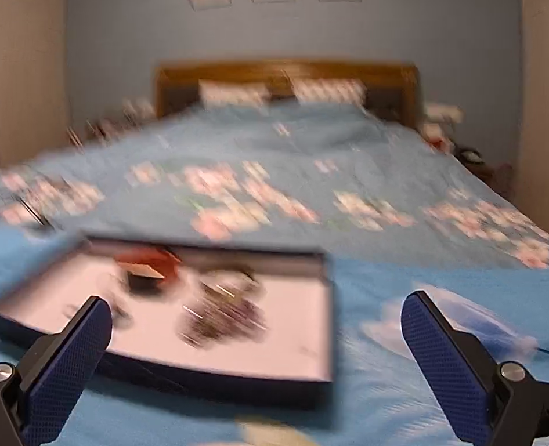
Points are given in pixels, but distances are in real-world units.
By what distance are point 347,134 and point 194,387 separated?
5.474 ft

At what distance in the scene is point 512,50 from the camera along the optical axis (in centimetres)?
188.3

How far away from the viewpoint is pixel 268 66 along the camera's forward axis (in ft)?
7.17

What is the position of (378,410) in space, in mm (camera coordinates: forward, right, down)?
(214, 73, 129)

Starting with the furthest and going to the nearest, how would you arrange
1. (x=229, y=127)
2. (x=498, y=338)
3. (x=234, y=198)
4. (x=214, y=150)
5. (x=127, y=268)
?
(x=229, y=127) > (x=214, y=150) > (x=234, y=198) > (x=127, y=268) > (x=498, y=338)

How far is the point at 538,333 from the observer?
0.850 feet

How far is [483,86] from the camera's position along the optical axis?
6.667 feet

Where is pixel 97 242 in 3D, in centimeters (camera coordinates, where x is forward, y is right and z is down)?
(40.5, -21.9, 2.6)

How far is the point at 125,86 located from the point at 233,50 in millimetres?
927

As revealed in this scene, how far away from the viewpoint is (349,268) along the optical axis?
38.8 cm

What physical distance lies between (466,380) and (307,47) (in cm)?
241.7

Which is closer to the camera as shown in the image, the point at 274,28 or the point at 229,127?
the point at 229,127

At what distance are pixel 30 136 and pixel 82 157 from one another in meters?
1.49

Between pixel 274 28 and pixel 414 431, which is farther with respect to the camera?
pixel 274 28

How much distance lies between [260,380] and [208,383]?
36 mm

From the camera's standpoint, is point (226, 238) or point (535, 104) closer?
point (226, 238)

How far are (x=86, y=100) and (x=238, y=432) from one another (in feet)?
10.03

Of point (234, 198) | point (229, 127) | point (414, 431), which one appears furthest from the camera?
point (229, 127)

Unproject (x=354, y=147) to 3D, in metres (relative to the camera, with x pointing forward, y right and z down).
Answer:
(1.620, 0.380, -0.352)

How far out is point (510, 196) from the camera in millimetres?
2240

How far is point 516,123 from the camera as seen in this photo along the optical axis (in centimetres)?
207.2

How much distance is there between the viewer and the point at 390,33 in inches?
79.88

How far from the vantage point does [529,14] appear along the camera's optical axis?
5.427 ft
